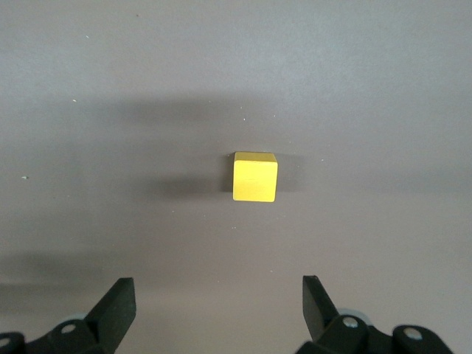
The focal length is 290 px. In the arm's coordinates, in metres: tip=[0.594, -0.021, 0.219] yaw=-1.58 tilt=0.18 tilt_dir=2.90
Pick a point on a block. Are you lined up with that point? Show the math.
Block: pixel (255, 177)
Spot straight below the gripper: (233, 184)
Offset right in the picture ≈ 0.026 m
Offset up in the picture ≈ 0.008 m
Picture right, in the arm's axes = (cos(yaw), sin(yaw)) = (cos(-1.58), sin(-1.58)) = (-0.009, -1.000)
Picture up, in the arm's axes = (-sin(yaw), cos(yaw)) = (1.000, -0.009)
Move = offset right × picture right + offset up × picture up = 0.026 × (-0.009, -1.000) + 0.008 × (1.000, -0.009) = (0.008, -0.026) m
New position = tip + move = (0.594, -0.021) + (0.008, -0.026) = (0.602, -0.047) m
Distance to move = √(0.008² + (-0.026)²) = 0.027 m
Lined up (within 0.02 m)? 0.027 ≥ 0.02, so no
